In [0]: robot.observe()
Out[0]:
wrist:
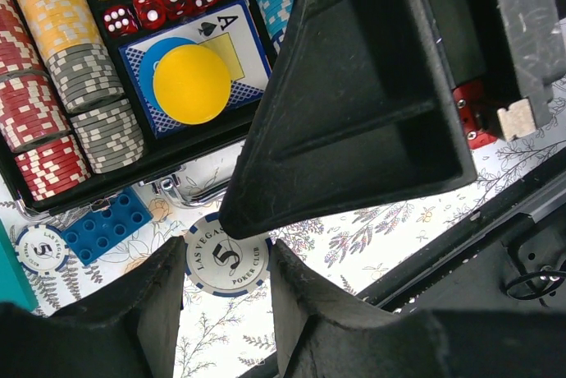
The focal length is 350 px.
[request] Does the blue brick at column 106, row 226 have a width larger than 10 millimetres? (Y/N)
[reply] Y.
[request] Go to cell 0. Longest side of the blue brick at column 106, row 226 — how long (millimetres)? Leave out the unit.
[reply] 63
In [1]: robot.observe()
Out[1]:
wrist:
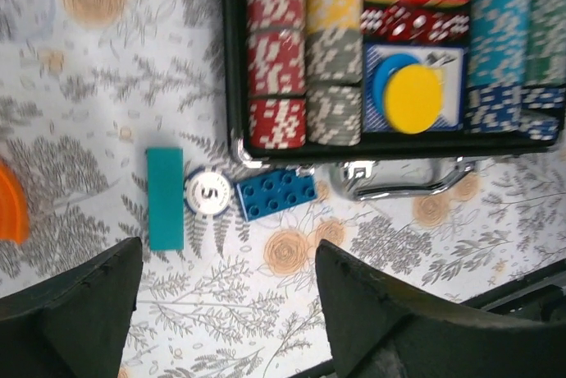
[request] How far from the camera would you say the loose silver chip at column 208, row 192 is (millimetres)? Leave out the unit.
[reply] 273
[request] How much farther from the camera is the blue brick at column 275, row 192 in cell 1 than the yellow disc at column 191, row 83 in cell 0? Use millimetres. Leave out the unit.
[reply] 52
